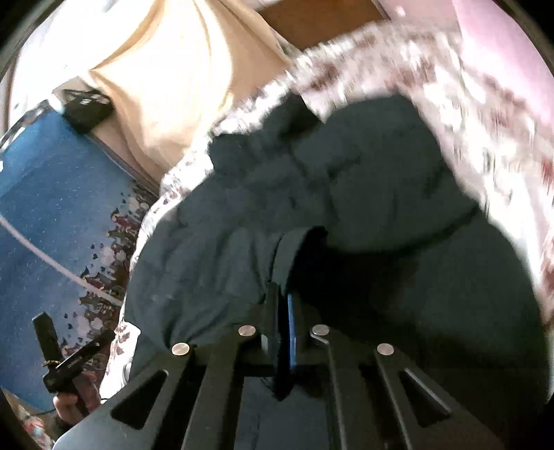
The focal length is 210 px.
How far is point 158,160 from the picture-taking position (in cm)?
111.0

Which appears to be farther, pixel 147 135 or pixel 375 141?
pixel 147 135

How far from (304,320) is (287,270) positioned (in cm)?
3.7

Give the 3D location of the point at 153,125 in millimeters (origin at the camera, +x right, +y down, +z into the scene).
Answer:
(-732, -642, 980)

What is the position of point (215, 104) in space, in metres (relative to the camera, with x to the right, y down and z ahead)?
(-0.319, -0.660, 0.906)

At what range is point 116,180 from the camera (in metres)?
0.952

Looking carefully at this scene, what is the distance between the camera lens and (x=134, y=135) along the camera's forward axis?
3.349ft

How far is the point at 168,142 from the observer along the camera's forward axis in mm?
1006

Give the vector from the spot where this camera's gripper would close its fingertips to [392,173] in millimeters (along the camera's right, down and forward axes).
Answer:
(99, -90, 33)

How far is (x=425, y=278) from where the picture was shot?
11.8 cm

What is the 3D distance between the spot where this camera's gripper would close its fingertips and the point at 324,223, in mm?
84

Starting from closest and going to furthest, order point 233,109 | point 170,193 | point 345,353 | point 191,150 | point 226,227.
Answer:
1. point 345,353
2. point 226,227
3. point 170,193
4. point 191,150
5. point 233,109

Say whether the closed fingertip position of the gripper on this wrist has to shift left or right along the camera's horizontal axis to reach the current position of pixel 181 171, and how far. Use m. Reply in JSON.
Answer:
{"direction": "left", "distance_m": 0.286}

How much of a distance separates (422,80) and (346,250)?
331mm

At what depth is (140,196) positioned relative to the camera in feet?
3.543

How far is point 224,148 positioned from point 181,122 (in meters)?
0.883

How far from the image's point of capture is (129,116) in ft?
3.205

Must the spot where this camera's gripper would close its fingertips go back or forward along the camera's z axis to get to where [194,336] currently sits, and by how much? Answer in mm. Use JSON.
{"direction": "forward", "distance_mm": 51}

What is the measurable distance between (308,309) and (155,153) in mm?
1334

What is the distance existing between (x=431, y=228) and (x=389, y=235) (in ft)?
0.111

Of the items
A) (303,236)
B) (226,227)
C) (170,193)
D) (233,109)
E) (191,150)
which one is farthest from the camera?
(233,109)

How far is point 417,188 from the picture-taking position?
0.142 metres

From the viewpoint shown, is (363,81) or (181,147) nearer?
(363,81)

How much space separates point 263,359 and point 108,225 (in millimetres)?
1150

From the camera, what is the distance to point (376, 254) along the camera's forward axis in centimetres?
14.7

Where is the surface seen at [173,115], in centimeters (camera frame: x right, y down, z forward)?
(-58.3, -66.3, 95.2)
